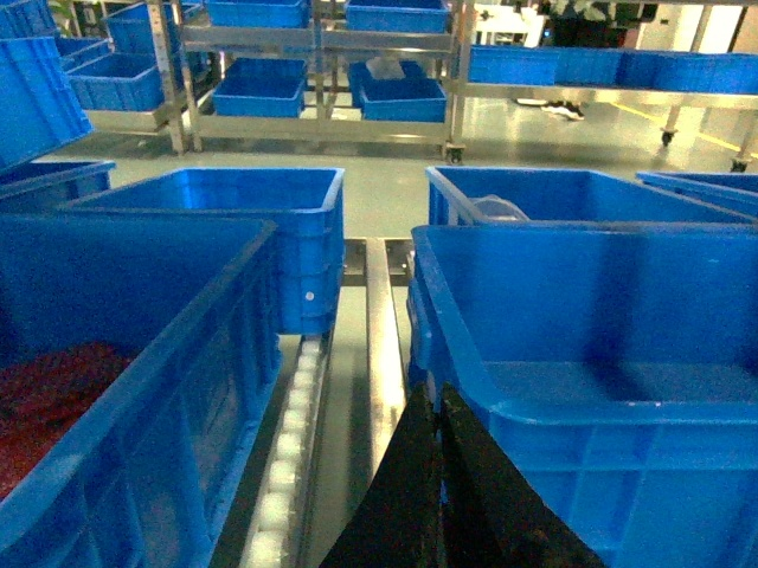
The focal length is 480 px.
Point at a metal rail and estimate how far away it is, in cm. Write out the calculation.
Position in the image: (381, 343)
Edge pixels: (369, 359), (399, 358)
Span in pixels = sqrt((399 - 369)**2 + (359 - 358)**2) = 30 px
True span ~ 3.7 cm
Distance from the camera = focal length * true span / span in pixels = 480 * 3.7 / 30 = 59.2 cm
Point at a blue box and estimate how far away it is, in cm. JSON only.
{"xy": [132, 392], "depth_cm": 20.7}
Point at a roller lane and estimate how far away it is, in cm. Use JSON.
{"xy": [290, 463], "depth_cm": 40.7}
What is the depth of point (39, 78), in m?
0.768
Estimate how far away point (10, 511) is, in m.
0.145
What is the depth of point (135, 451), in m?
0.209
